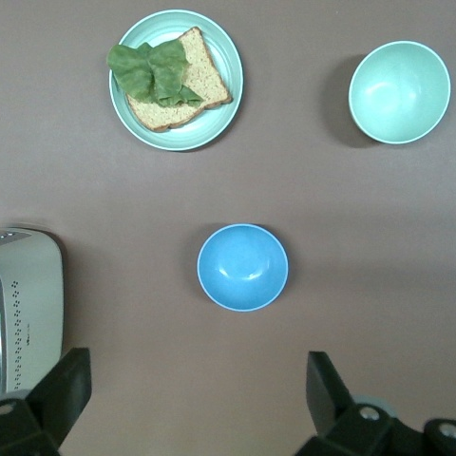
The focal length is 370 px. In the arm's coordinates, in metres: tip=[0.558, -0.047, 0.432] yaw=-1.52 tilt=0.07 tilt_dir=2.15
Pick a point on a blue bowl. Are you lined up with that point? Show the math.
Blue bowl: at (243, 268)
Spot straight below the gripper: (231, 238)
Error right in the picture ~ 0.019 m
Error up in the picture ~ -0.049 m
Picture right, in the arm's axes = (cos(yaw), sin(yaw)) = (cos(-1.52), sin(-1.52)) = (0.051, -0.999)
Picture up, in the arm's axes = (-sin(yaw), cos(yaw)) = (0.999, 0.051)
Move = error right * picture right + error up * picture up = 0.019 * (0.051, -0.999) + (-0.049) * (0.999, 0.051) = (-0.048, -0.021) m
New position = tip + move = (0.558, -0.047) + (-0.048, -0.021) = (0.510, -0.068) m
Length of the move = sqrt((-0.048)**2 + (-0.021)**2) = 0.052 m
Lined up (within 0.02 m)? 0.052 >= 0.02, so no
